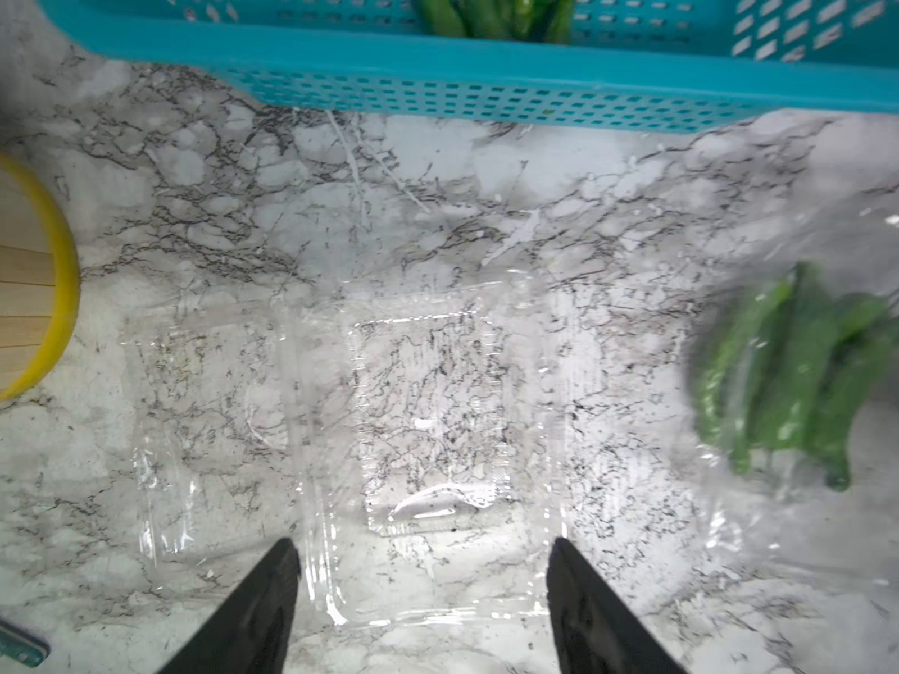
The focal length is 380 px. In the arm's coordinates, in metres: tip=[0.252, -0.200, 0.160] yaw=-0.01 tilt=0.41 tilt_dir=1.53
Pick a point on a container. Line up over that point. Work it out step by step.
Container: at (10, 272)
Going straight down, the gripper lands at: (410, 410)
Offset right in the image ≈ -0.223 m
Offset up in the image ≈ 0.082 m
Image right, in the arm's axes = (cos(yaw), sin(yaw)) = (cos(-0.01), sin(-0.01)) = (1.000, -0.010)
Image up, in the arm's axes = (-sin(yaw), cos(yaw)) = (0.010, 1.000)
Move = offset right * image right + offset up * image up = -0.223 * (1.000, -0.010) + 0.082 * (0.010, 1.000) = (-0.222, 0.084) m
Target = tip + move = (0.252, -0.200) + (-0.222, 0.084) = (0.030, -0.116) m
Distance to move = sqrt((-0.222)^2 + 0.084^2) = 0.237 m
Lined up before the move (within 0.02 m)? 0.237 >= 0.02, so no
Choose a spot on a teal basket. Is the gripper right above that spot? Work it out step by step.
Teal basket: at (689, 66)
Going straight down, the gripper lands at: (410, 410)
Offset right in the image ≈ 0.099 m
Offset up in the image ≈ 0.138 m
Image right, in the arm's axes = (cos(yaw), sin(yaw)) = (cos(-0.01), sin(-0.01)) = (1.000, -0.010)
Image up, in the arm's axes = (-sin(yaw), cos(yaw)) = (0.010, 1.000)
Move = offset right * image right + offset up * image up = 0.099 * (1.000, -0.010) + 0.138 * (0.010, 1.000) = (0.100, 0.137) m
Target = tip + move = (0.252, -0.200) + (0.100, 0.137) = (0.352, -0.063) m
Distance to move = sqrt(0.100^2 + 0.137^2) = 0.170 m
Lined up (within 0.02 m)? 0.170 >= 0.02, so no
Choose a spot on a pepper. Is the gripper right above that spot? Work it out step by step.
Pepper: at (786, 403)
Going straight down, the gripper lands at: (410, 410)
Offset right in the image ≈ 0.210 m
Offset up in the image ≈ 0.010 m
Image right, in the arm's axes = (cos(yaw), sin(yaw)) = (cos(-0.01), sin(-0.01)) = (1.000, -0.010)
Image up, in the arm's axes = (-sin(yaw), cos(yaw)) = (0.010, 1.000)
Move = offset right * image right + offset up * image up = 0.210 * (1.000, -0.010) + 0.010 * (0.010, 1.000) = (0.210, 0.008) m
Target = tip + move = (0.252, -0.200) + (0.210, 0.008) = (0.462, -0.192) m
Distance to move = sqrt(0.210^2 + 0.008^2) = 0.210 m
Lined up (within 0.02 m)? 0.210 >= 0.02, so no
